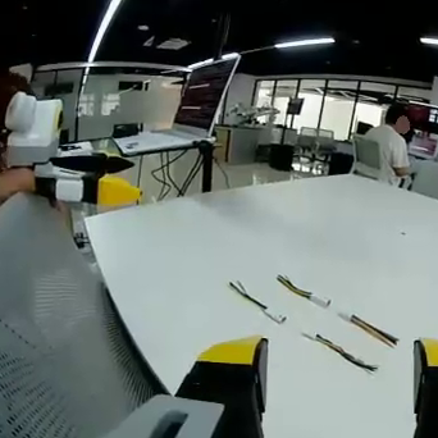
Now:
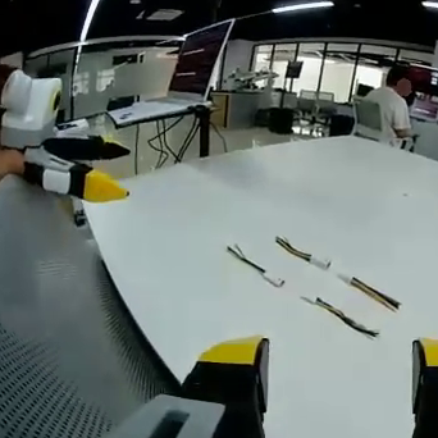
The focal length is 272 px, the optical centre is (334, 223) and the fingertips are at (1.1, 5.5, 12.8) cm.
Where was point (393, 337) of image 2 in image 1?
[391, 370]
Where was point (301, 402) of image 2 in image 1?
[300, 431]
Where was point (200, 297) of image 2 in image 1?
[202, 329]
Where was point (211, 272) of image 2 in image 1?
[212, 305]
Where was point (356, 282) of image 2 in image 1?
[355, 319]
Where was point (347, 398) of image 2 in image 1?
[346, 428]
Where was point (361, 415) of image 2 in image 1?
out of view
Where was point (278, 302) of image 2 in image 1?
[279, 337]
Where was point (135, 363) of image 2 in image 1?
[136, 387]
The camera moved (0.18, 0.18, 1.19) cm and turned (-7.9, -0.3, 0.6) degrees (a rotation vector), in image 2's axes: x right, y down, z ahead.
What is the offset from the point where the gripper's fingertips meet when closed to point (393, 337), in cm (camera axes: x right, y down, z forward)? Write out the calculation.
Match in image 1: (391, 370)
Lens distortion: too large to triangulate
Estimated depth ~ 25.7 cm
Right of the camera ~ 6.1 cm
Down from the camera ~ 11.7 cm
From the fingertips = (right, down, depth) - fingertips = (6.1, 11.7, 25.7) - (1.1, 5.5, 12.8) = (5.0, 6.2, 12.9) cm
Between the fingers? no
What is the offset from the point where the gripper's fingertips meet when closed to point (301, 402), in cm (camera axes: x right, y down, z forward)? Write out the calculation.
Match in image 1: (300, 431)
Lens distortion: too large to triangulate
Estimated depth ~ 18.1 cm
Right of the camera ~ -2.6 cm
Down from the camera ~ 14.3 cm
From the fingertips = (right, down, depth) - fingertips = (-2.6, 14.3, 18.1) - (1.1, 5.5, 12.8) = (-3.7, 8.8, 5.3) cm
Between the fingers? no
